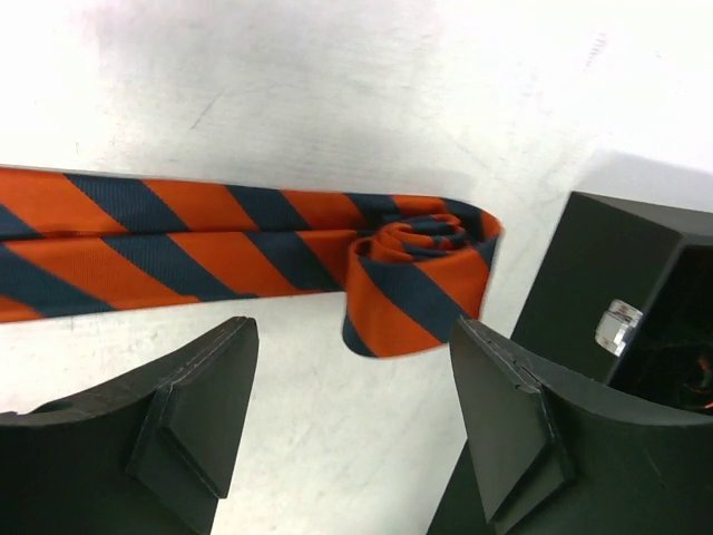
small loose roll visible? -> Yes
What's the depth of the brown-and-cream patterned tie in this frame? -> This photo doesn't show any brown-and-cream patterned tie.
